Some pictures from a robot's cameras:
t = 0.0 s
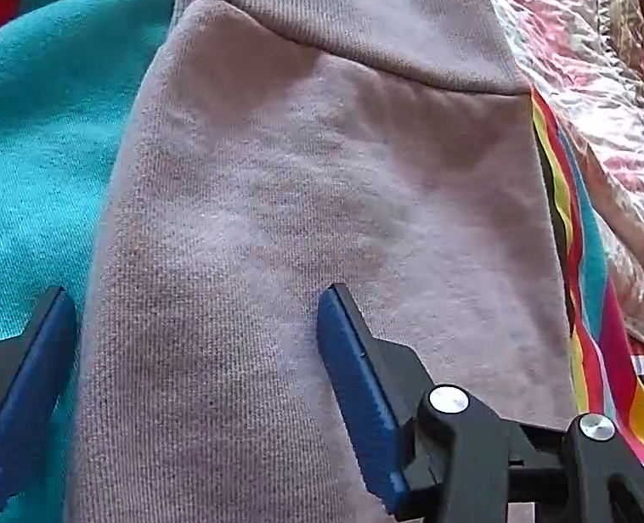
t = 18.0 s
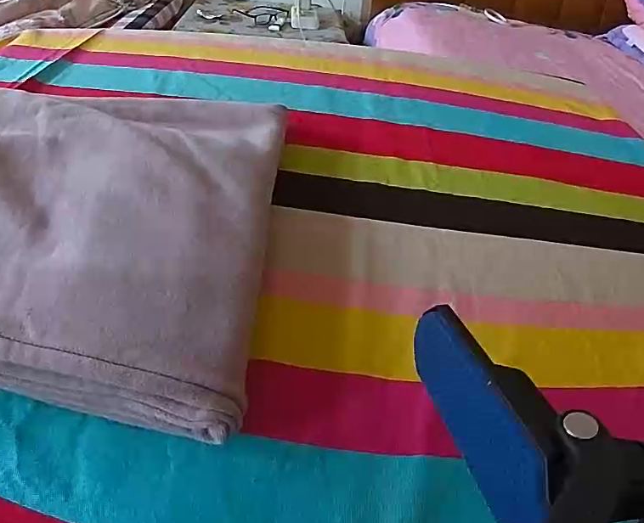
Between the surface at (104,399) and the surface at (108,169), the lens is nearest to the surface at (104,399).
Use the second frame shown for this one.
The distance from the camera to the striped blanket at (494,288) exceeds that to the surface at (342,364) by 5.7 centimeters.
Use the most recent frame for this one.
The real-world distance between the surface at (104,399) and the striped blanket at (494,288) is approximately 23.7 centimeters.
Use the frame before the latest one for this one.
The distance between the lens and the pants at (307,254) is 13.2 centimeters.
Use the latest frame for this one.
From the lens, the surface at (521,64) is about 107.1 centimeters away.
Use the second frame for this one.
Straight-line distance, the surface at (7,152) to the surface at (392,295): 25.3 centimeters.
